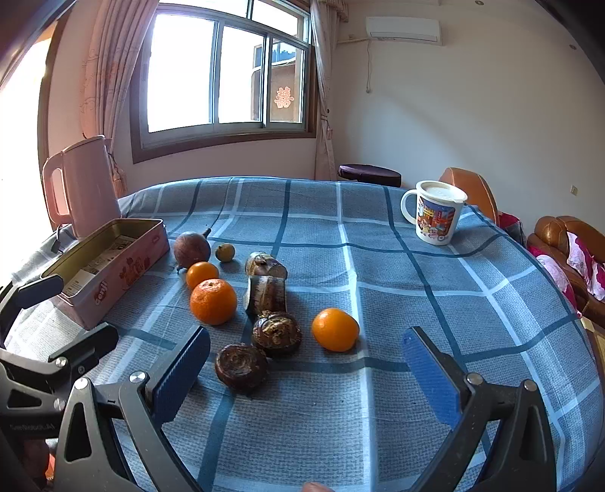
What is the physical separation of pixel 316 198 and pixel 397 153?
2.16 m

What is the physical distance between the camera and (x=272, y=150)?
5.808 ft

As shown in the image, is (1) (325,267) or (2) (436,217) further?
(2) (436,217)

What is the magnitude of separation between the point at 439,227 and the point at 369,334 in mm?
264

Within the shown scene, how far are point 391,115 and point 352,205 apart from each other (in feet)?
7.21

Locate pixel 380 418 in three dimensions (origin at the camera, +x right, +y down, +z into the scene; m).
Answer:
(0.054, 0.112, 0.131)

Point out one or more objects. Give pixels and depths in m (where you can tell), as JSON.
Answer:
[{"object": "dark round stool", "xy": [368, 174], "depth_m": 1.865}, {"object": "table", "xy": [378, 416], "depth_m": 0.133}, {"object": "white printed mug", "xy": [434, 215], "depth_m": 0.344}, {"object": "small yellow-brown fruit", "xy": [224, 252], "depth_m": 0.297}, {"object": "bright window", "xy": [223, 72]}, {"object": "smaller orange", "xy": [202, 274], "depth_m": 0.236}]

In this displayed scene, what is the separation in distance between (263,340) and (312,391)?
5.5 centimetres

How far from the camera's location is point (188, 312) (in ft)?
0.71

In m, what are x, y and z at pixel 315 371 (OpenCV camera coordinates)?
(0.008, 0.089, 0.171)

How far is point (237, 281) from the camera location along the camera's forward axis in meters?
0.27

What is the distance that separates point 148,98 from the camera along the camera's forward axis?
847mm

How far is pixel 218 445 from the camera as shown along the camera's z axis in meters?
0.11

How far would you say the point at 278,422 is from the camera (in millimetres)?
132

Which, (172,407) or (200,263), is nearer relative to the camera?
(172,407)

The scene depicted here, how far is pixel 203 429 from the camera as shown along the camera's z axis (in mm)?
118

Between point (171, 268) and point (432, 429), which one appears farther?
point (171, 268)

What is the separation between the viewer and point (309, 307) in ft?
0.78
